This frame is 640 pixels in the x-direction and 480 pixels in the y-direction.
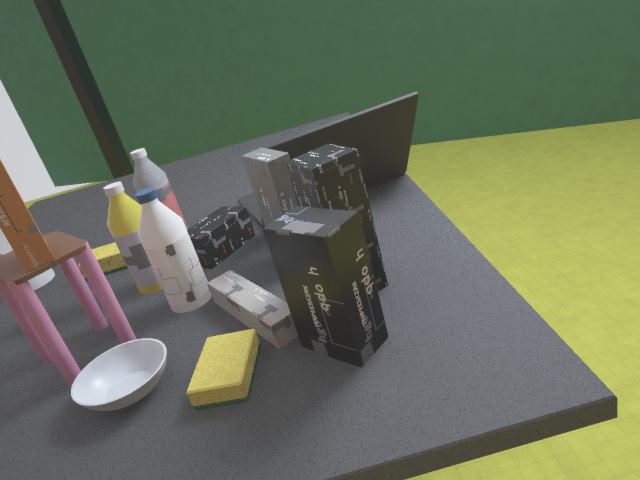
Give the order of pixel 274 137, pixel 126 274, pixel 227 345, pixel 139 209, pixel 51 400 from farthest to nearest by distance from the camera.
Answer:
pixel 274 137, pixel 126 274, pixel 139 209, pixel 51 400, pixel 227 345

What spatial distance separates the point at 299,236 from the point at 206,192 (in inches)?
33.94

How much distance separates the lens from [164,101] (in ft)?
14.37

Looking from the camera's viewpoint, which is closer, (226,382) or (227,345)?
(226,382)

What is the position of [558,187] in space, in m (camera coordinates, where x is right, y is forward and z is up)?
(1.184, 2.556, 0.261)

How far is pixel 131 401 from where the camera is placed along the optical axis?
619 mm

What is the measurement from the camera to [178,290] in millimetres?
800

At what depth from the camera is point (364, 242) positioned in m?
0.57

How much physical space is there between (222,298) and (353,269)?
28.3 centimetres

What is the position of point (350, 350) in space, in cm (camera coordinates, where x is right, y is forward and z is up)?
(3.5, 59.4, -12.7)

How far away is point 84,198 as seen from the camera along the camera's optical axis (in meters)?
1.63

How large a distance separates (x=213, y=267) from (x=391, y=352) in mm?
436

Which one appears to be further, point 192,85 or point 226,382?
point 192,85

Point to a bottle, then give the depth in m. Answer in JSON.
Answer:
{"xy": [171, 254], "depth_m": 0.776}

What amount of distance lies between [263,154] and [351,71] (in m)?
3.02

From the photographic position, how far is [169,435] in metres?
0.58

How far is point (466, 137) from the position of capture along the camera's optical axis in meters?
3.54

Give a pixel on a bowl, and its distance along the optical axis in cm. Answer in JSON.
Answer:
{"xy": [120, 375], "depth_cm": 69.7}

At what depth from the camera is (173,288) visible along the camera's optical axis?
0.80 metres
